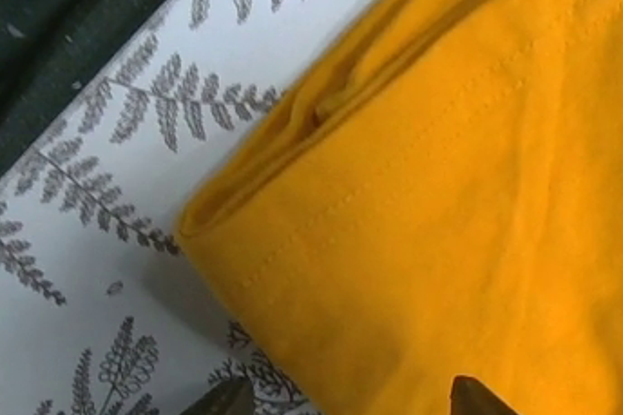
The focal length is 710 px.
remaining stroke from the fingertips to the orange-yellow cloth seen at (594, 176) - 2.0 inches.
the orange-yellow cloth seen at (594, 176) offset from gripper (L/R) - 2.3 inches right.
